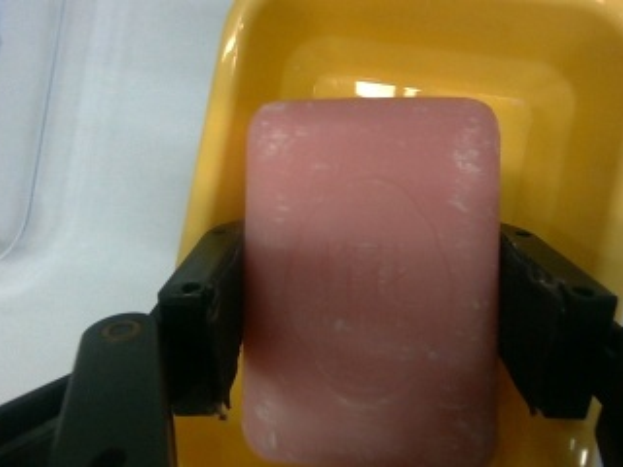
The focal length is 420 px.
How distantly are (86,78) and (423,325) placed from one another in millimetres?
138

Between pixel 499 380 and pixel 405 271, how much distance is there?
1.25 inches

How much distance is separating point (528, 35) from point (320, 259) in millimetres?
71

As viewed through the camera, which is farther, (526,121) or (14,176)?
(14,176)

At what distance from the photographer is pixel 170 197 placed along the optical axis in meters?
0.139

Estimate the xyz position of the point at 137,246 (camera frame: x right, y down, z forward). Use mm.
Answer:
(-57, 4, 140)

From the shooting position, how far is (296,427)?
0.248 feet

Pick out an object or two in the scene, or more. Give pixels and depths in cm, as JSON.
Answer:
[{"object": "pink soap bar", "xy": [374, 283], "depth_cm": 7.2}]

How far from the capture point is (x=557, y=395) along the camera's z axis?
69 mm

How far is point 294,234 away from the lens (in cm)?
7.5

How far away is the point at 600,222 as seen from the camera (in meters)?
0.086

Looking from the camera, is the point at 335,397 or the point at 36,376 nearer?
the point at 335,397

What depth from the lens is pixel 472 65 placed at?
0.349 ft

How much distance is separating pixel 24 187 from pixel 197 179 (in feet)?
0.287

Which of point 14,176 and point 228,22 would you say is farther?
point 14,176

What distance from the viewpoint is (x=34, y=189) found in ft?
0.484

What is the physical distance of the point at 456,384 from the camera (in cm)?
7.2

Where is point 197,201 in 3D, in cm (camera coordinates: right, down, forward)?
(-2.6, -0.8, 9.9)
